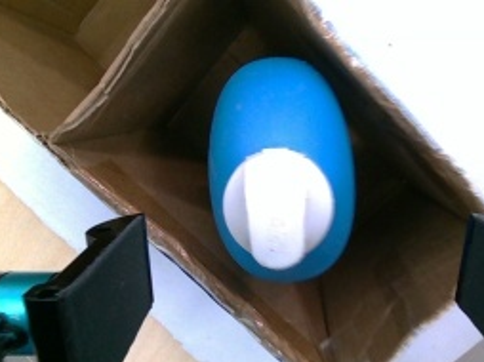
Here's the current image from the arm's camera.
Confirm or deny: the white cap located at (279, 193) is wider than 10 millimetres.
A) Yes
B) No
A
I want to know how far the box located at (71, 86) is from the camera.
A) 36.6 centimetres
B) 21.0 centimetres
B
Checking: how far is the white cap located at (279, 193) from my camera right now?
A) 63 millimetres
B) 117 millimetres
B
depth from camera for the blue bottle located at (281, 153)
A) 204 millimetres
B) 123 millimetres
B
